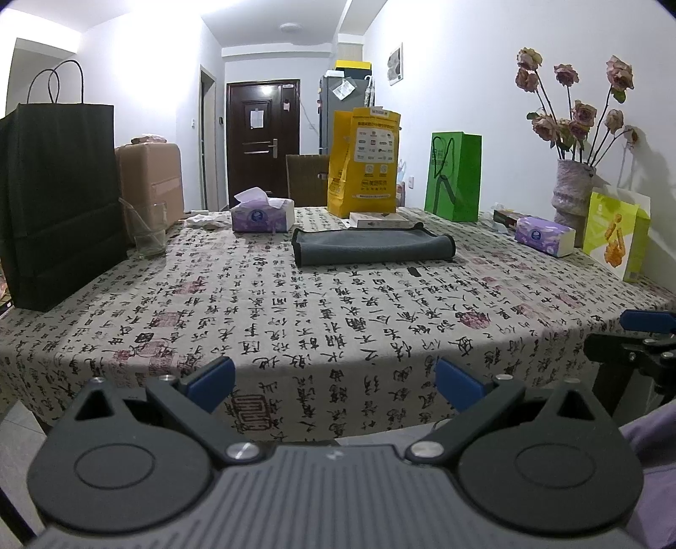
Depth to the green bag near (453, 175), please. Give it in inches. 32.8 inches
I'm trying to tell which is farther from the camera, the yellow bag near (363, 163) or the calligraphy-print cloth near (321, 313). the yellow bag
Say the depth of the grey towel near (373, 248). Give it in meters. 0.523 meters
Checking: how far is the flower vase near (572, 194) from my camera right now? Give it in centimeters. 64.7 centimeters
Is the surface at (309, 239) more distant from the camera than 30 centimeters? yes
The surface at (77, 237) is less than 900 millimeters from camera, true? yes
